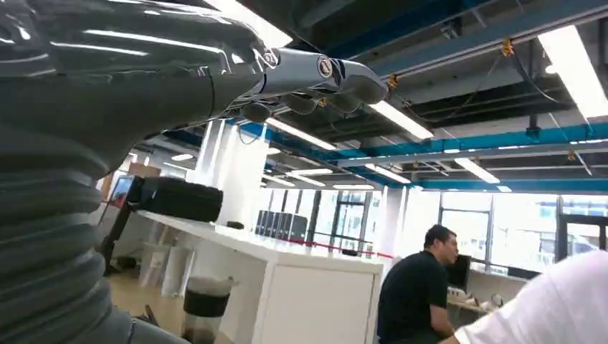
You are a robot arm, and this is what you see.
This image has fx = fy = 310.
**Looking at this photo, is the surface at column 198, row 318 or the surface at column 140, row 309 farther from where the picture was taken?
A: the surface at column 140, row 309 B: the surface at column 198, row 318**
A

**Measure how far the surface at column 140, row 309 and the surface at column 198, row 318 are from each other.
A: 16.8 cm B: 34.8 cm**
B

